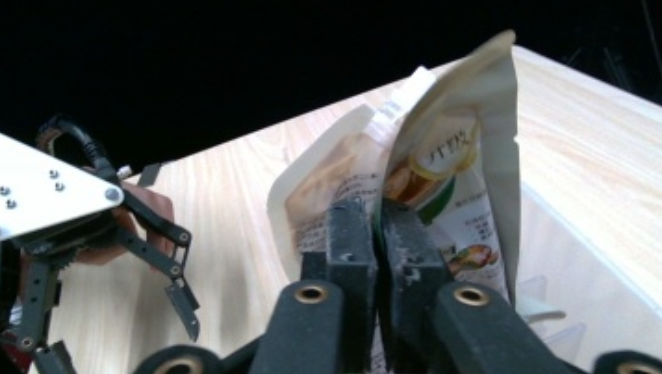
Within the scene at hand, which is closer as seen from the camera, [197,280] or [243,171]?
[197,280]

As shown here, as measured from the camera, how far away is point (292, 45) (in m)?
0.923

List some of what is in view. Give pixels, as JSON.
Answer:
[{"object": "clear plastic bin", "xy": [583, 263]}, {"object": "printed food pouch", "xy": [455, 163]}]

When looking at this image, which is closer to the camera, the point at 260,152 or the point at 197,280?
the point at 197,280

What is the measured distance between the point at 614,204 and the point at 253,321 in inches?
11.52

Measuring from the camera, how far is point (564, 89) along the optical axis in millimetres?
449

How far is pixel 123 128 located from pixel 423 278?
3.384 ft

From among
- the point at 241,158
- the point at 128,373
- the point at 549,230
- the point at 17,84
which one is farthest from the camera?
the point at 17,84

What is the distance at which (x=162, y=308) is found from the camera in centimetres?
32.8

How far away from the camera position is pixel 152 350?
0.298 meters

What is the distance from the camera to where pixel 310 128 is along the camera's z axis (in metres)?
0.502

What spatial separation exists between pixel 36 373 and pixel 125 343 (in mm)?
70

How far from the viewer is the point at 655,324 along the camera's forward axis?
0.509 ft

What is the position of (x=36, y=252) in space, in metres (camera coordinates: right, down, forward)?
(-0.167, 0.037, 0.225)

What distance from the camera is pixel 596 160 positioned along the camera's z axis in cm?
35.5

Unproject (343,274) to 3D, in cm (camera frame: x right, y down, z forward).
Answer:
(0.2, 1.6, 7.4)

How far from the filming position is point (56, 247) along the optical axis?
0.228 m

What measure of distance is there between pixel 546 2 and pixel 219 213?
3.614 feet
